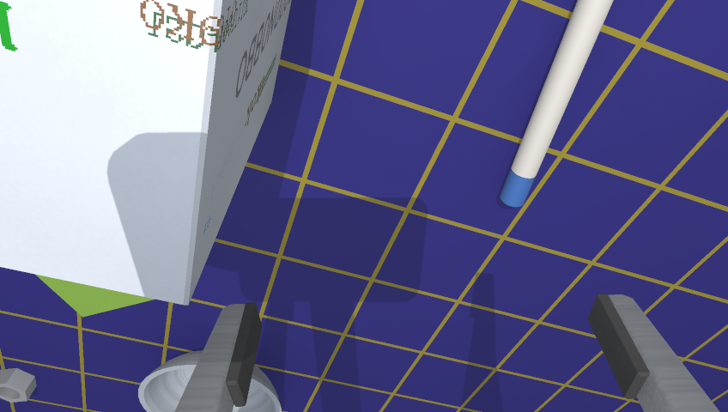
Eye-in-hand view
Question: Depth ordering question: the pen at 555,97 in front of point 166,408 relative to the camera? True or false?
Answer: true

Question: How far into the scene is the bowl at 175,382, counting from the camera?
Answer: 27 centimetres

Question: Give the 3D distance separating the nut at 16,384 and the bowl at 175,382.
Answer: 9 centimetres

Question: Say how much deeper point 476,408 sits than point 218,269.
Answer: 7 centimetres

